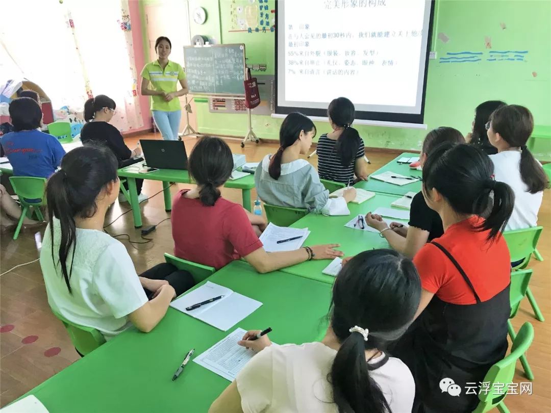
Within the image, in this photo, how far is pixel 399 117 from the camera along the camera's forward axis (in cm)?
516

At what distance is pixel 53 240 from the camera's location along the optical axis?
1307mm

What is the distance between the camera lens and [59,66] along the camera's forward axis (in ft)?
21.6

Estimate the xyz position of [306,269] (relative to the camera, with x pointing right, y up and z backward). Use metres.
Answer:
(0.12, -0.26, -1.64)

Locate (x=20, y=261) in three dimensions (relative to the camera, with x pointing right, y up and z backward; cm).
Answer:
(-207, -44, -328)

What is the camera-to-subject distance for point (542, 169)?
81.2 inches

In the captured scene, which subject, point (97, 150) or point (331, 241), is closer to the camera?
point (97, 150)

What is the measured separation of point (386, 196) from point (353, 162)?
1.59ft

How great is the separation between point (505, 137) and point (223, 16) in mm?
5996

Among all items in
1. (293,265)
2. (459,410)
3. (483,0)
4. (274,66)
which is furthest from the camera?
(274,66)

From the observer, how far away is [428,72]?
17.8 ft

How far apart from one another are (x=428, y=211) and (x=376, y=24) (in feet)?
13.9

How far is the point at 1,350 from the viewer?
89.1 inches

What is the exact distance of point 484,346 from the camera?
4.11 feet

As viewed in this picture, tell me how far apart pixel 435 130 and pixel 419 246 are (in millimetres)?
616

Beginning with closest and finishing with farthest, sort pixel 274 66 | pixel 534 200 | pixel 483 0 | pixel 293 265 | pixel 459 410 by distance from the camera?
pixel 459 410 → pixel 293 265 → pixel 534 200 → pixel 483 0 → pixel 274 66

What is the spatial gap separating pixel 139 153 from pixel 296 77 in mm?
2644

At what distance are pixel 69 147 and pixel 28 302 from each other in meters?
1.90

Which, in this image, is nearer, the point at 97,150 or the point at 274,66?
the point at 97,150

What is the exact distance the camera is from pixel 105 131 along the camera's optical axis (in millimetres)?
3635

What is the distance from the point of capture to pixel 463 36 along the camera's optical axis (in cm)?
516

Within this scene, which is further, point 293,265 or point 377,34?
point 377,34

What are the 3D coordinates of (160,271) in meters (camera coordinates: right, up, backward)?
(-0.50, -0.28, -1.78)
